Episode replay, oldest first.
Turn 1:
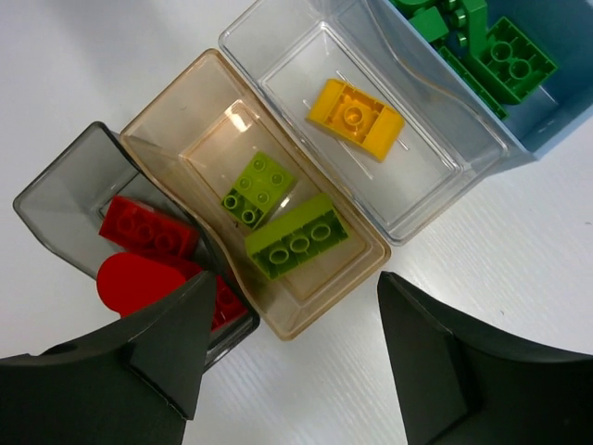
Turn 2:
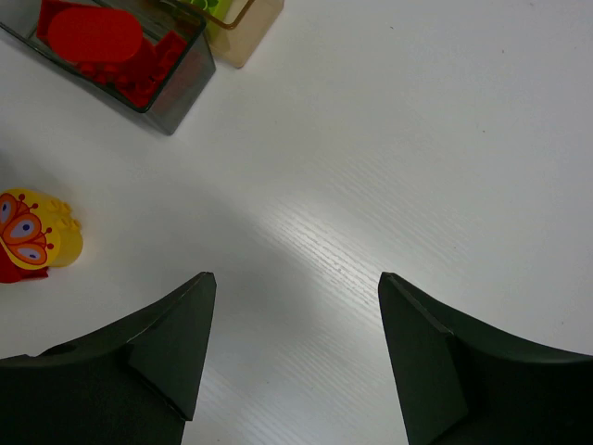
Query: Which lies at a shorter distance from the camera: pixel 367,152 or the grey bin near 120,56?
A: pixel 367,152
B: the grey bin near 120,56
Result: B
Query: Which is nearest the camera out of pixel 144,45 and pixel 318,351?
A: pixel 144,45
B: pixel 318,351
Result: A
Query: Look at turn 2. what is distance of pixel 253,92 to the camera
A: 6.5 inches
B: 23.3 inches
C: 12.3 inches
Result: C
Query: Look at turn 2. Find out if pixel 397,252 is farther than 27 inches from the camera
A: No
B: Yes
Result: A
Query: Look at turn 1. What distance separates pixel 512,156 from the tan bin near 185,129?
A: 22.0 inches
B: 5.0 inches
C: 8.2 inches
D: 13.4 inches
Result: C
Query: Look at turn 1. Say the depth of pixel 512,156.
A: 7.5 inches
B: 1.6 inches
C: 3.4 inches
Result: A
